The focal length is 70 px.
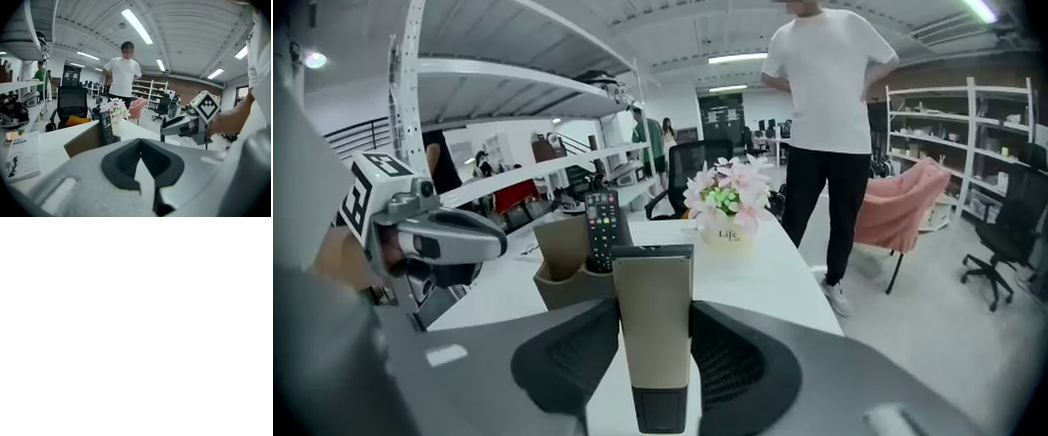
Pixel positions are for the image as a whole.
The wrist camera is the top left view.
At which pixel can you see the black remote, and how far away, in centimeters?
[107, 125], 19.7 centimeters

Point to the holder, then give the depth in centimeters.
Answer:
[85,143], 13.3 centimeters

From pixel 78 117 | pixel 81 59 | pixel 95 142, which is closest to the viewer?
pixel 95 142

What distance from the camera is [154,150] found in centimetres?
7.5

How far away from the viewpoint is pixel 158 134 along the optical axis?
1.529 feet

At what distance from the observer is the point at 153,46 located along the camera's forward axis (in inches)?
78.22

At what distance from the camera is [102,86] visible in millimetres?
4581

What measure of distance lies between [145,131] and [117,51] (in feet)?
11.286

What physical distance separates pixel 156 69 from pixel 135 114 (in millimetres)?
3697

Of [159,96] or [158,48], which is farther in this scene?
[159,96]

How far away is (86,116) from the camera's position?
1.046 meters

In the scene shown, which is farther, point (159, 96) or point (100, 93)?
point (100, 93)

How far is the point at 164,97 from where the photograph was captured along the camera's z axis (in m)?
2.979

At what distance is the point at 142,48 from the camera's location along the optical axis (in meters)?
2.279

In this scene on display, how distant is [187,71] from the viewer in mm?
3054

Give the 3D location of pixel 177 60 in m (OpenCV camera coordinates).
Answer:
(1.995, -2.239, 2.459)

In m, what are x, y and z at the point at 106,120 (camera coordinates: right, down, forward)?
(-0.087, 0.036, 0.193)

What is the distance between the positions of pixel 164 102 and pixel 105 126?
296.5 cm

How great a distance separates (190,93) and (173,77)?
4.924ft
